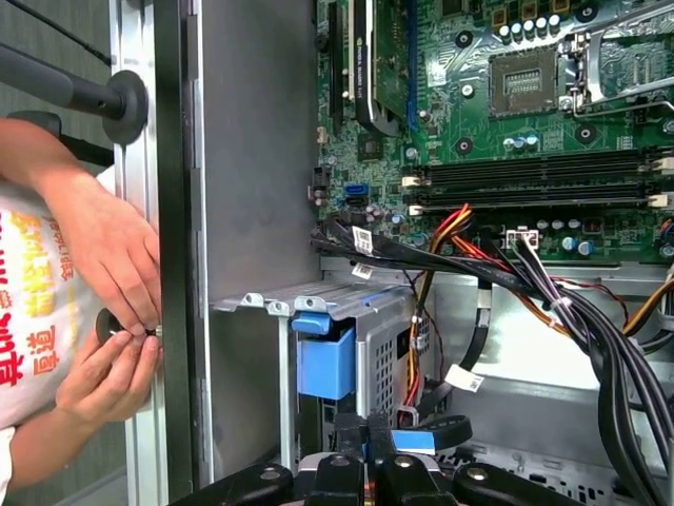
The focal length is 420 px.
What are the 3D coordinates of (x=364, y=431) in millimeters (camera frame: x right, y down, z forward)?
(10, 58, 139)

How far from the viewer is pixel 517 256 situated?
241mm

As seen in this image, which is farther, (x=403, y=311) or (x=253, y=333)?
(x=253, y=333)

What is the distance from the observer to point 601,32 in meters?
0.246

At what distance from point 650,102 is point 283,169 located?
0.746 ft

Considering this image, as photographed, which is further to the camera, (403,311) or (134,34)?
(134,34)

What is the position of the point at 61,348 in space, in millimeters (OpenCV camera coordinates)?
(-394, 131, 596)

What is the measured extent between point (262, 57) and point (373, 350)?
0.663 ft

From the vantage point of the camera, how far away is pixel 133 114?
46.7 cm

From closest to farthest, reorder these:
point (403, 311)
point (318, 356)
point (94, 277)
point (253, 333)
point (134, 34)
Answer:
point (318, 356), point (403, 311), point (253, 333), point (94, 277), point (134, 34)

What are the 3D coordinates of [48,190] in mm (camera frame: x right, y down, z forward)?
(-319, -75, 462)

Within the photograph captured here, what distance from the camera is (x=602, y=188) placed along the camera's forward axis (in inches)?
9.93

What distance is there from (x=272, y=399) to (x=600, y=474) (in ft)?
0.753

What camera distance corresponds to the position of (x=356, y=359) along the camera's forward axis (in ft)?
0.647

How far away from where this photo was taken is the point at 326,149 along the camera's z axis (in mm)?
343

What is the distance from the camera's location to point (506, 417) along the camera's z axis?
1.006 ft

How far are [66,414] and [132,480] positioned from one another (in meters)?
0.116

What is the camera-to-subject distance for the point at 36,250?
0.556 m

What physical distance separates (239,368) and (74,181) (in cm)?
34.5

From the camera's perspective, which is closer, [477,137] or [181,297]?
[181,297]

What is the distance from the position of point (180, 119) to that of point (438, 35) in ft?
0.650

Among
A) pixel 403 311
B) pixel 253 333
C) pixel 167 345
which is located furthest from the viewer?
pixel 253 333

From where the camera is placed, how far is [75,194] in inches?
17.81
